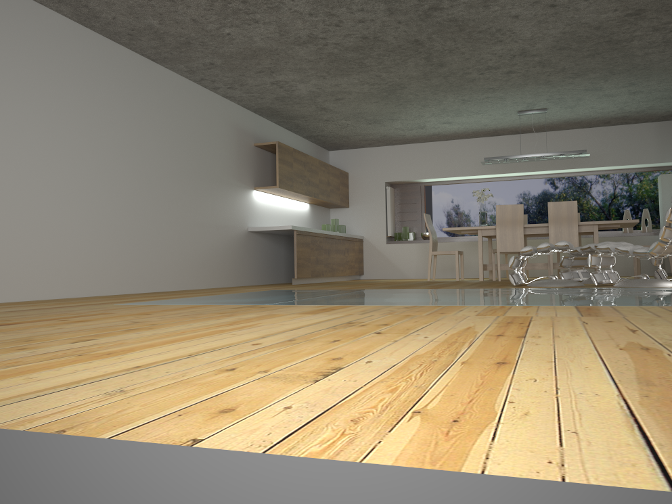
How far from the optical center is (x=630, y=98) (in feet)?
26.6

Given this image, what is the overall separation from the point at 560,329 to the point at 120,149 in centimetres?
496

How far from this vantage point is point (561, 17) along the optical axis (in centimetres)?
540

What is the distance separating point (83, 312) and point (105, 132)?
2897mm

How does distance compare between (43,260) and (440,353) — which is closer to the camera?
(440,353)

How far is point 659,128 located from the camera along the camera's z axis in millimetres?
9485

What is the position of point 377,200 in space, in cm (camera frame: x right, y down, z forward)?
(76, -95, 1104)

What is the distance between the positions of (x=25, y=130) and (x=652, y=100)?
775 cm

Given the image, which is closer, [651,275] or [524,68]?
[524,68]

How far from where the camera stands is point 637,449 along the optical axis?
2.22 ft

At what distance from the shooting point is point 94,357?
1498 mm

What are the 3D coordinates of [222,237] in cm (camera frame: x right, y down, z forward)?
(-144, -18, 760)

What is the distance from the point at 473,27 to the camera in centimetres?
558

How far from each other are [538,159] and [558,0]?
150 inches

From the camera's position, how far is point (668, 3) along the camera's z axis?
5.12 metres

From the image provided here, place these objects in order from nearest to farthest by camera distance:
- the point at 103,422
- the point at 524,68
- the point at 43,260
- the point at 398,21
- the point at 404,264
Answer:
the point at 103,422 → the point at 43,260 → the point at 398,21 → the point at 524,68 → the point at 404,264

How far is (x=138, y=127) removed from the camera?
6.09 meters

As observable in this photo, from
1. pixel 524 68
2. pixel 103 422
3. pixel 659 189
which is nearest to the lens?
pixel 103 422

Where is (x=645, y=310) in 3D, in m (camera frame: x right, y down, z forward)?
(1.35, 0.26, 2.61)

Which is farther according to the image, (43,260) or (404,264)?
(404,264)

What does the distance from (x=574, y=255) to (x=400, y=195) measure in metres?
5.09

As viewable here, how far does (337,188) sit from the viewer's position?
10.6 m

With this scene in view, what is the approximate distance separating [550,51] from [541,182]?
14.8 ft
